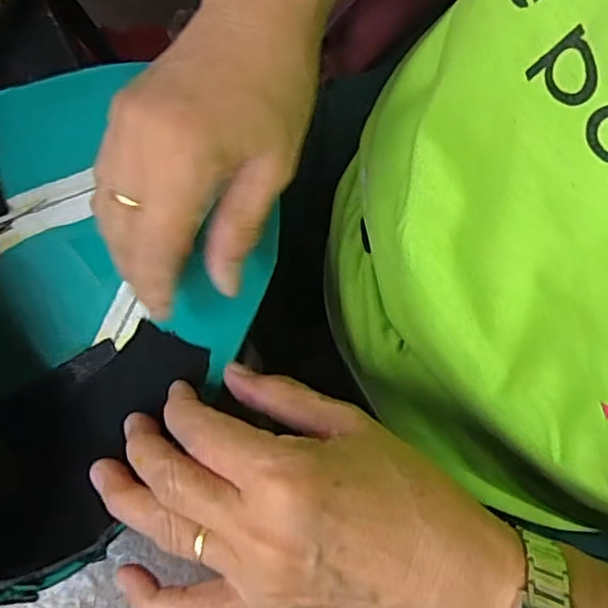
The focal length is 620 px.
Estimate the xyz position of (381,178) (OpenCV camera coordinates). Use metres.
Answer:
(0.040, -0.065, 0.314)

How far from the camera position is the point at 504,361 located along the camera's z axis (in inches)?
10.63

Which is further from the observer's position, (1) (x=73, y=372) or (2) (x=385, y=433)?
(1) (x=73, y=372)

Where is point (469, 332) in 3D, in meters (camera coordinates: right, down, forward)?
(0.075, 0.012, 0.281)

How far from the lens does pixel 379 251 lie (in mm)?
316

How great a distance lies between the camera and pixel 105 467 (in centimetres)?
26.1

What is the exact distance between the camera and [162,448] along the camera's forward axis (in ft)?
0.815

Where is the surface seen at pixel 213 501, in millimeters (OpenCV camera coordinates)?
(-33, 71, 226)

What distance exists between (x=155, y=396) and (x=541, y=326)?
173 mm

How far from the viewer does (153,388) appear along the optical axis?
0.291 metres

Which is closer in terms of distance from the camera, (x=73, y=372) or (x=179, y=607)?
(x=179, y=607)

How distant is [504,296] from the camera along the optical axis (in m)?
0.255

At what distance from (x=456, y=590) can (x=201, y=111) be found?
0.198 metres

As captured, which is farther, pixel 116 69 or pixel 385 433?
pixel 116 69

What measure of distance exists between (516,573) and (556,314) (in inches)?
3.83

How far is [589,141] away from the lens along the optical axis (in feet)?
0.625

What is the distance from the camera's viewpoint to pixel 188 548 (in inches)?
9.22

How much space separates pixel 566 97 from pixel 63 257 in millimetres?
227

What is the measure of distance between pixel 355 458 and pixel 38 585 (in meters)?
0.124

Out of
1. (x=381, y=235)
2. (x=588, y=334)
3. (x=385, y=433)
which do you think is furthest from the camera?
(x=381, y=235)

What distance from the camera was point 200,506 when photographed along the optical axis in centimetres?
22.8

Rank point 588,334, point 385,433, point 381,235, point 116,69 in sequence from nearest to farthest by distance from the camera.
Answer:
point 588,334 → point 385,433 → point 116,69 → point 381,235

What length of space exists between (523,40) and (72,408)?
0.800 feet
